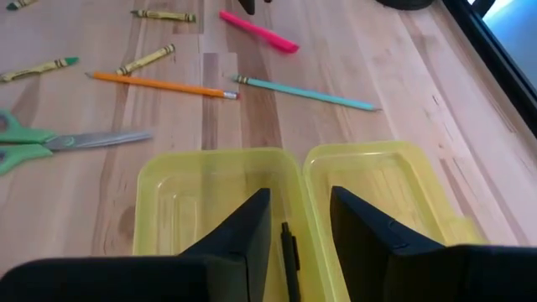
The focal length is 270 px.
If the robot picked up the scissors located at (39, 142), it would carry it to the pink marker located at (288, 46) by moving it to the right in the frame.
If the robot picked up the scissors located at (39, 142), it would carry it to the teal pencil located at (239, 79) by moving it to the right in the frame.
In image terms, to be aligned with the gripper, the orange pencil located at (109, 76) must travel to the right.
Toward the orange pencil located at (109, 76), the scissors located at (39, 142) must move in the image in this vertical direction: up.
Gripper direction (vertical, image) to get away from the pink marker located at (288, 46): down.
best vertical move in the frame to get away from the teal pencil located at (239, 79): down
